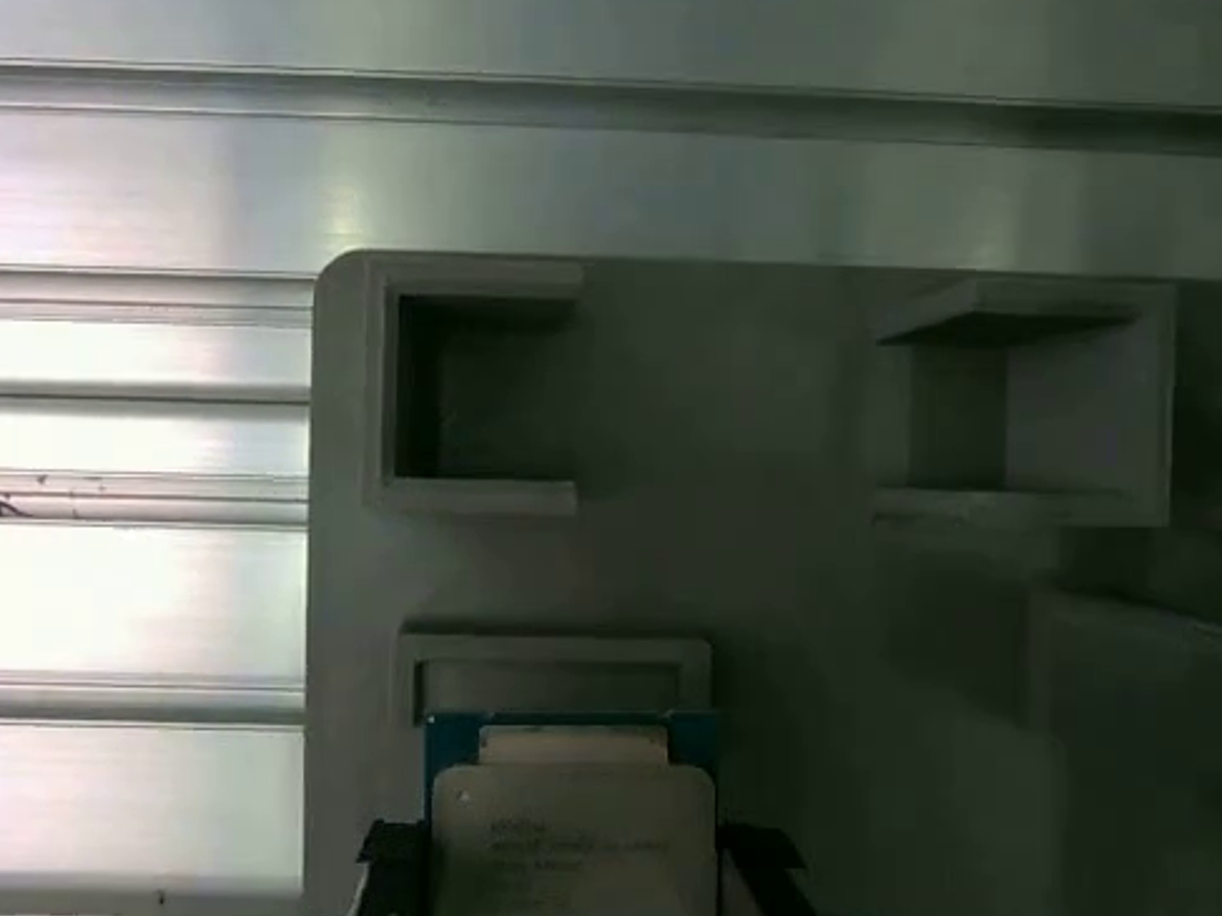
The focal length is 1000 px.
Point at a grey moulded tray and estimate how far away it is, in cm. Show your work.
Pixel: (1020, 405)
Edge pixels: (872, 397), (1170, 405)
Apparent size = √((1170 - 872)² + (405 - 397)²) = 298 px
Physical size ≈ 5.1 cm
Distance = focal length × physical size / apparent size = 1000 × 5.1 / 298 = 17.1 cm
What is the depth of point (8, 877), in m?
0.197
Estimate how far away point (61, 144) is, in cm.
19.1
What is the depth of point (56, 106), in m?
0.191
